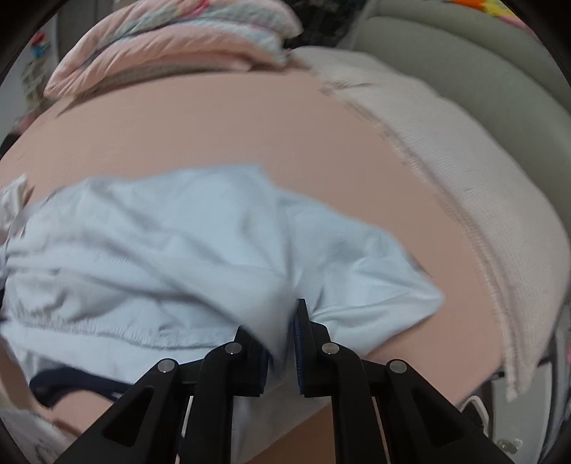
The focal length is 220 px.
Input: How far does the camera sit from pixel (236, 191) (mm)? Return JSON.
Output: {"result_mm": 172}
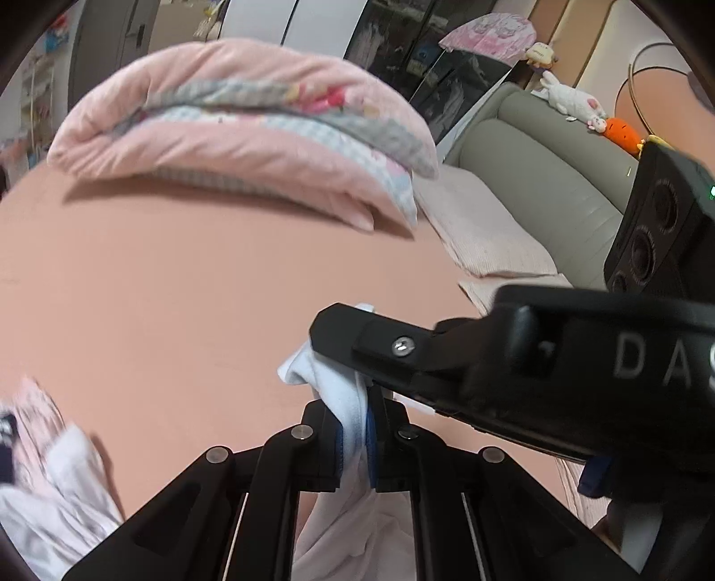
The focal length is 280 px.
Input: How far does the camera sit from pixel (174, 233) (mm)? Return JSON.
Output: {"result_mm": 405}
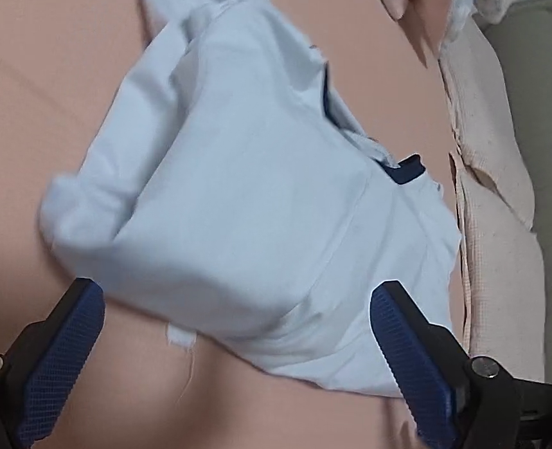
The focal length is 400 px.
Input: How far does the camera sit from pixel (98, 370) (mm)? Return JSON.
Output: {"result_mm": 143}
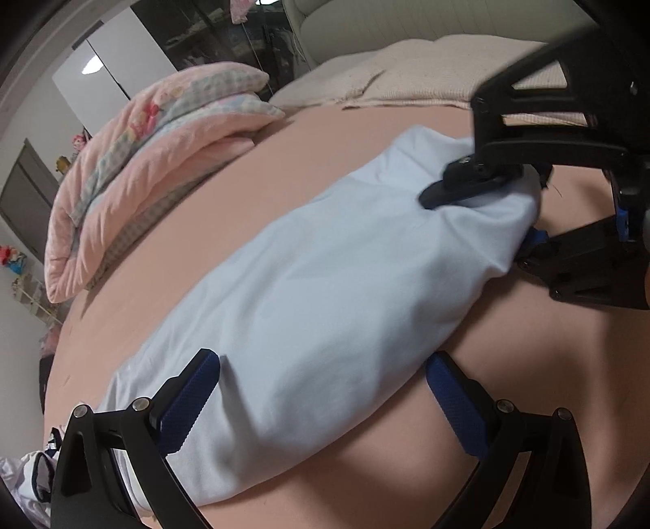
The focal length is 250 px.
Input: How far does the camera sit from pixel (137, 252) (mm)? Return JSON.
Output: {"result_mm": 521}
